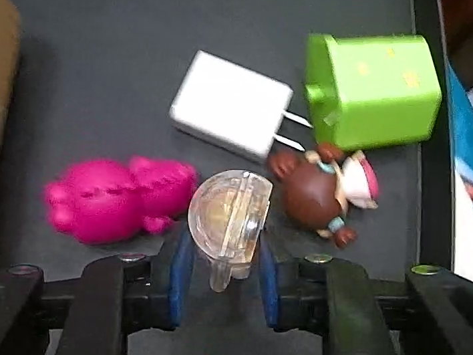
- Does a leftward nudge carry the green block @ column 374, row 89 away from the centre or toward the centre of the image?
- toward the centre
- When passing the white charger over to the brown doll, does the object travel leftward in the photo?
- no
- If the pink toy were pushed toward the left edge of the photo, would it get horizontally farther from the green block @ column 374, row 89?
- yes
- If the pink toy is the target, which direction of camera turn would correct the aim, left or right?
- left
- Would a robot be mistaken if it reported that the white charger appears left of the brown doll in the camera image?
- no
